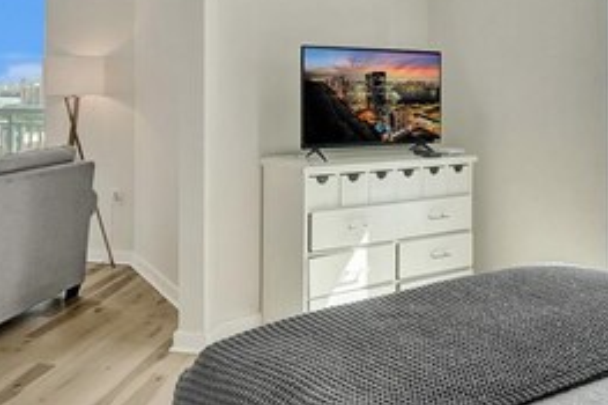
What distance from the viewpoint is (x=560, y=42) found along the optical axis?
317cm

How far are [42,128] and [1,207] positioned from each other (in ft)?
6.49

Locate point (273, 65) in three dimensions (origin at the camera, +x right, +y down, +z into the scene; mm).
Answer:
(-161, -735, 3464)

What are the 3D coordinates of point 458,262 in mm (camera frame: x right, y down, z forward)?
(824, 296, 3620)

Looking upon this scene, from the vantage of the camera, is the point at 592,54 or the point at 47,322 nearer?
the point at 592,54

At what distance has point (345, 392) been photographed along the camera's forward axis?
127 centimetres

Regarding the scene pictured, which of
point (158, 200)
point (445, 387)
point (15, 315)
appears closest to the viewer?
point (445, 387)

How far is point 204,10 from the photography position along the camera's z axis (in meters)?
3.10

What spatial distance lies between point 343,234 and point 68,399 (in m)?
1.35

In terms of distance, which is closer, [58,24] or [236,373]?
[236,373]

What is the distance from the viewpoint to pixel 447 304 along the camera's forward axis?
1.75m

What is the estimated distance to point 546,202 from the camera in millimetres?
3370

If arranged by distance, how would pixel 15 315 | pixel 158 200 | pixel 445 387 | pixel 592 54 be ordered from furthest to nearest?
1. pixel 158 200
2. pixel 15 315
3. pixel 592 54
4. pixel 445 387

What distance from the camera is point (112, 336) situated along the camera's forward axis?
3.54 m

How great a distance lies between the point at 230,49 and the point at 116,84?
1.68m

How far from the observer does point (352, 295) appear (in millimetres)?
3321

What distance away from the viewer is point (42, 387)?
9.69ft

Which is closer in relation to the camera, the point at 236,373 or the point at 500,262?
the point at 236,373

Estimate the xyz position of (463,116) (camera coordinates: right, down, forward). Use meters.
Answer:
(0.92, -0.51, 3.80)

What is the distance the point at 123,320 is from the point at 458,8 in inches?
101

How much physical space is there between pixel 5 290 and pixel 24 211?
39 cm

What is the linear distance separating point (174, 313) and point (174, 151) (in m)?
0.96

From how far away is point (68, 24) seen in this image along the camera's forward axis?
482 cm
